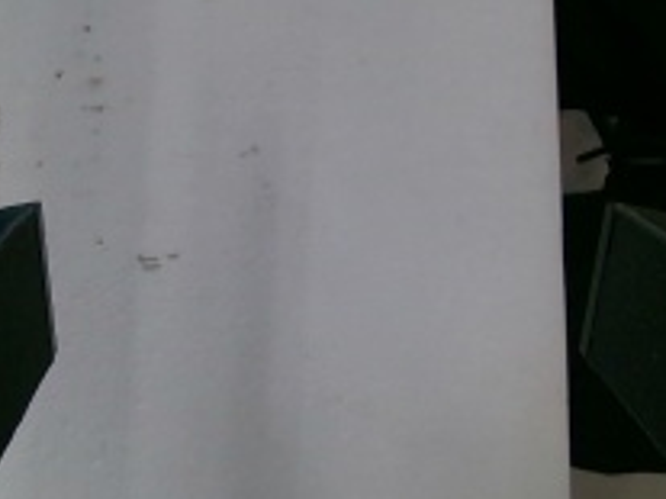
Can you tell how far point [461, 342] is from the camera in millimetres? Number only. 278
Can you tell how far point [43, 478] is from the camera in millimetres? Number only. 263
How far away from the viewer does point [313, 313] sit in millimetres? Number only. 273
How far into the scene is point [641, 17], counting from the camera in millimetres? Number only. 412
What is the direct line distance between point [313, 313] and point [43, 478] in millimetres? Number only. 123
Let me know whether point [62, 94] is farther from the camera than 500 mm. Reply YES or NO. NO
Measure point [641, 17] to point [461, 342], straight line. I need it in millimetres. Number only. 249
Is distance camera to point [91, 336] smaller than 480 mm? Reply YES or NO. YES
